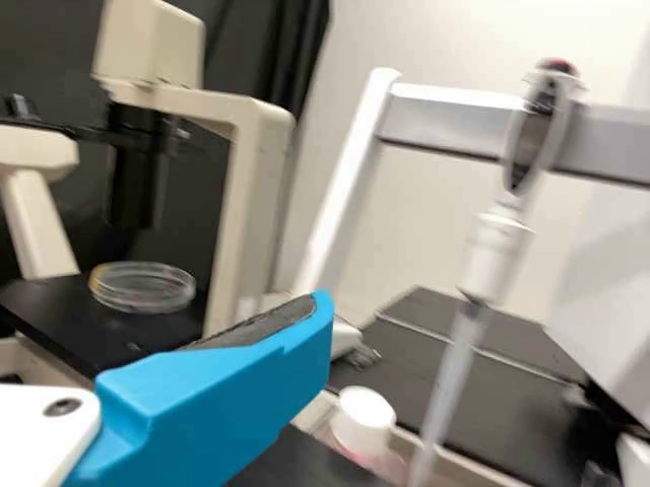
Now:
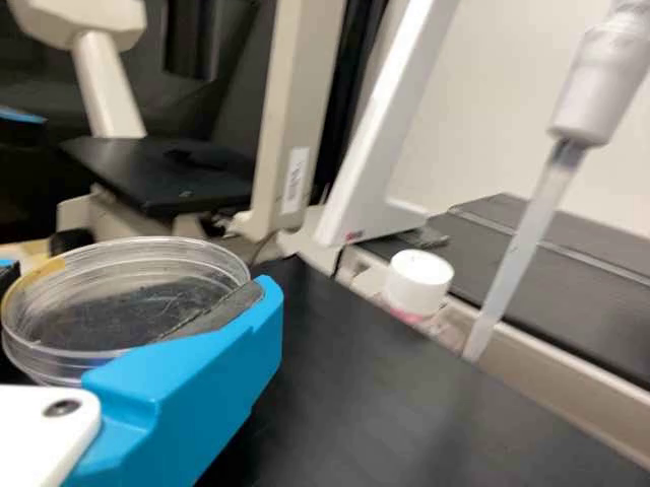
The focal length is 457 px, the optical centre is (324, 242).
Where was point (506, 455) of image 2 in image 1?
out of view
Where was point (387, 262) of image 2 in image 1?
[335, 396]
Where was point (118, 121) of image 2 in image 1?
[50, 259]
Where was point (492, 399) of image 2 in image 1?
out of view
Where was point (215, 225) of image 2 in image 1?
hidden
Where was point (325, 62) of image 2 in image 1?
[267, 226]
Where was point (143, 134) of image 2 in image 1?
[77, 270]
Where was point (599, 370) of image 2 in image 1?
[521, 485]
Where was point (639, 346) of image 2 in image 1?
[549, 452]
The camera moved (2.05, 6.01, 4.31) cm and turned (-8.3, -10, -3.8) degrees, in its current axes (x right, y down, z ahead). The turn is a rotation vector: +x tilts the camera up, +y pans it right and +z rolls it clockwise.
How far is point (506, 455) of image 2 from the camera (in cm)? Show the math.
Match in image 1: out of view, so can't triangulate
Estimated depth: about 18.3 cm
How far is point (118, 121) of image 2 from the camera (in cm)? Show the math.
Match in image 1: (50, 259)
Lens distortion: small
Without the rotation = (50, 259) rotated by (8.3, 10, 3.8) degrees = (149, 179)
Disparity in y = 179 - 121 = 58 px
Pixels from centre = 179 - 242 = -63 px
Depth = (focal length * move down - pixels from centre * move ahead) / disparity = (457 * 6.01 - (-63) * 4.31) / 58 = (2746.57 - (-271.53)) / 58 = 3018.1 / 58 = 52.0 cm
